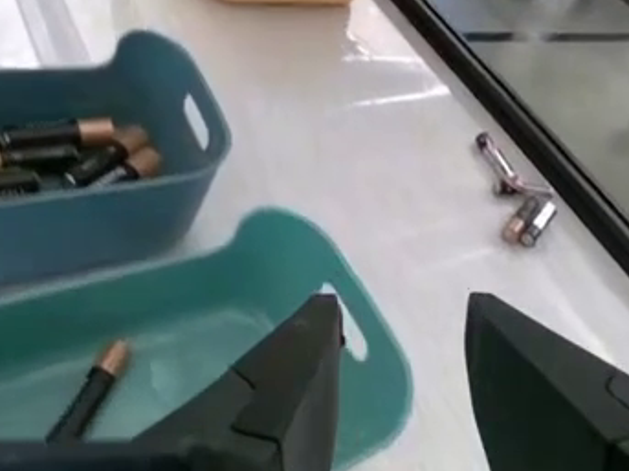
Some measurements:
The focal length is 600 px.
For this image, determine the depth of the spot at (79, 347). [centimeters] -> Roughly 23.7 centimeters.
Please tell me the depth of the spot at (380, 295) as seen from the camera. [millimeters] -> It's 307 millimeters away.
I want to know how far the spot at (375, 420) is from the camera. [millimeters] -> It's about 212 millimeters away.
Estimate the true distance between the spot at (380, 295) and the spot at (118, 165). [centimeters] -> Around 14.5 centimeters, point to point.
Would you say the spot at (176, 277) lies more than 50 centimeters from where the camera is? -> No.
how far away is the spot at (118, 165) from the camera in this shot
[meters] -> The depth is 0.296 meters.
